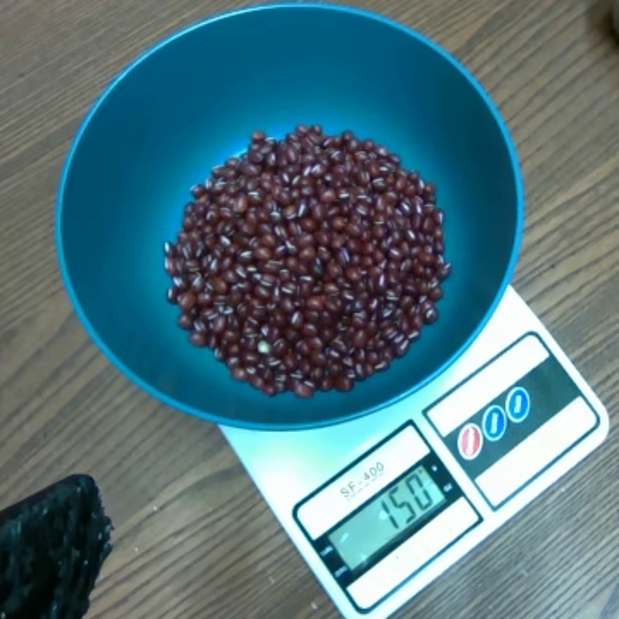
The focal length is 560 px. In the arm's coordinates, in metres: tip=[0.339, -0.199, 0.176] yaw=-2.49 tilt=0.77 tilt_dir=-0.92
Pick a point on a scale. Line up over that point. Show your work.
Scale: at (389, 487)
Going straight down, the gripper lands at: (373, 499)
Gap right in the image ≈ 0.007 m
Gap up in the image ≈ 0.006 m
Image right, in the arm's axes = (cos(yaw), sin(yaw)) = (cos(-2.49), sin(-2.49)) = (-0.795, -0.606)
Image up, in the arm's axes = (-sin(yaw), cos(yaw)) = (0.606, -0.795)
Move = gap right * image right + gap up * image up = 0.007 * (-0.795, -0.606) + 0.006 * (0.606, -0.795) = (-0.002, -0.009) m
Goal = tip + move = (0.339, -0.199) + (-0.002, -0.009) = (0.337, -0.208) m
Length of the move = sqrt((-0.002)^2 + (-0.009)^2) = 0.009 m
Lined up already (within 0.02 m)? 0.009 < 0.02, so yes
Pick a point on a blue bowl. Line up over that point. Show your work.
Blue bowl: at (275, 67)
Going straight down, the gripper lands at: (373, 499)
Gap right in the image ≈ -0.045 m
Gap up in the image ≈ 0.180 m
Image right, in the arm's axes = (cos(yaw), sin(yaw)) = (cos(-2.49), sin(-2.49)) = (-0.795, -0.606)
Image up, in the arm's axes = (-sin(yaw), cos(yaw)) = (0.606, -0.795)
Move = gap right * image right + gap up * image up = -0.045 * (-0.795, -0.606) + 0.180 * (0.606, -0.795) = (0.145, -0.116) m
Goal = tip + move = (0.339, -0.199) + (0.145, -0.116) = (0.484, -0.315) m
Length of the move = sqrt(0.145^2 + (-0.116)^2) = 0.186 m
Lined up already (within 0.02 m)? 0.186 >= 0.02, so no
